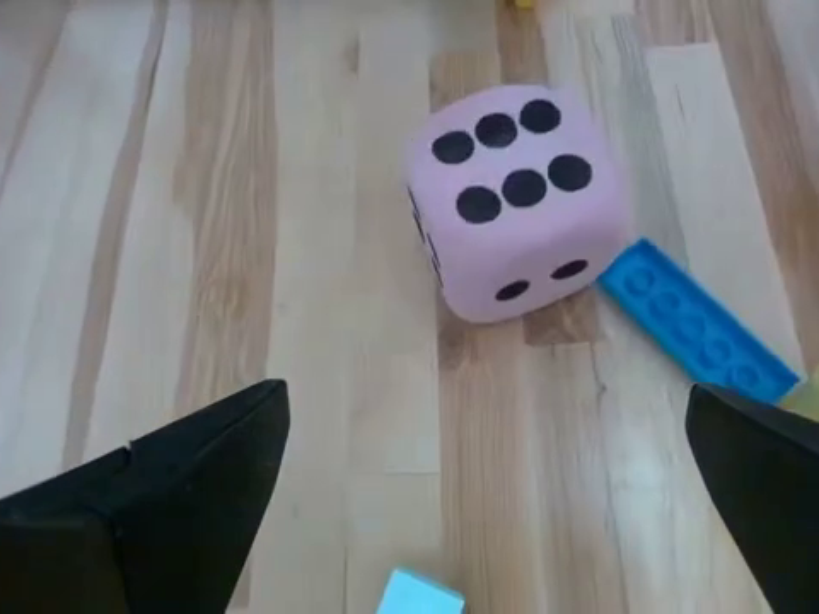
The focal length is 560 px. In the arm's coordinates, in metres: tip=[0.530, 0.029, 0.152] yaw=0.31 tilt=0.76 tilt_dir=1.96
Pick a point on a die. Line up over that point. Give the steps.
Die: pixel (516, 198)
Where the gripper would land: (492, 485)
Error right in the image ≈ 0.012 m
Error up in the image ≈ 0.099 m
Image right, in the arm's axes = (cos(yaw), sin(yaw)) = (cos(0.31), sin(0.31)) = (0.952, 0.305)
Image up, in the arm's axes = (-sin(yaw), cos(yaw)) = (-0.305, 0.952)
Move = error right × image right + error up × image up = 0.012 × (0.952, 0.305) + 0.099 × (-0.305, 0.952) = (-0.019, 0.098) m
New position = tip + move = (0.530, 0.029) + (-0.019, 0.098) = (0.511, 0.127) m
Distance to move = √((-0.019)² + 0.098²) = 0.100 m
Lined up before the move (within 0.02 m)? 0.100 ≥ 0.02, so no
